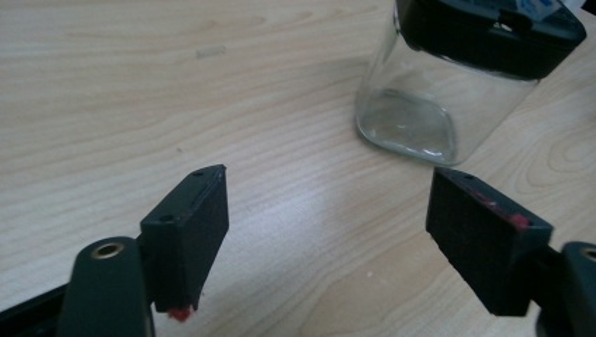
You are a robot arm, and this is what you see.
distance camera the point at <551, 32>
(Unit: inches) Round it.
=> Its depth is about 5 inches.
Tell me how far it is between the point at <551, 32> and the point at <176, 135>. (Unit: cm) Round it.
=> ~18 centimeters
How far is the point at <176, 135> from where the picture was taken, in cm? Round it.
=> That's 16 centimeters.
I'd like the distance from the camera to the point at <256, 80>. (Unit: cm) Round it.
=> 21 centimeters, roughly.
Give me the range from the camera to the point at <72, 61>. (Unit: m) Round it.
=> Around 0.18 meters.
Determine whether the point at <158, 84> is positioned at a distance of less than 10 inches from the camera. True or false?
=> True
